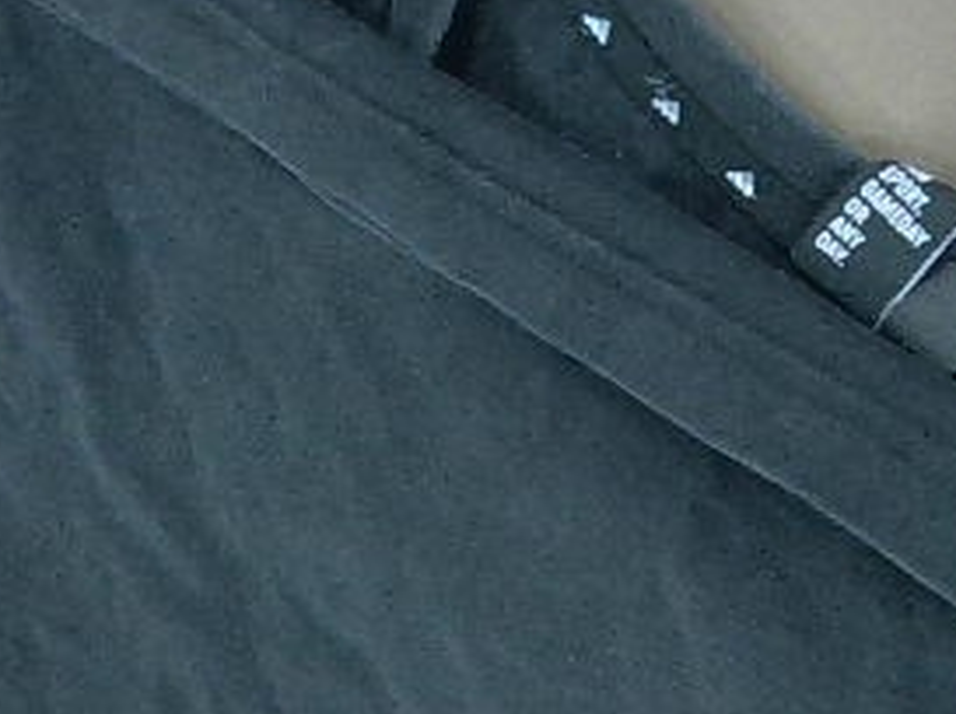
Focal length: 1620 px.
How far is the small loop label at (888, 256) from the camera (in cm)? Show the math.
Real size ~ 3.0 cm
Edges: (842, 304), (955, 190)
Apparent size = sqrt((955 - 842)**2 + (304 - 190)**2) = 161 px
Depth = focal length * real size / apparent size = 1620 * 3.0 / 161 = 30.2 cm
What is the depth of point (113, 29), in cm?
33.7
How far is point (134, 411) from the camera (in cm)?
38.4
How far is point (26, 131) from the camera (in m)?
0.37
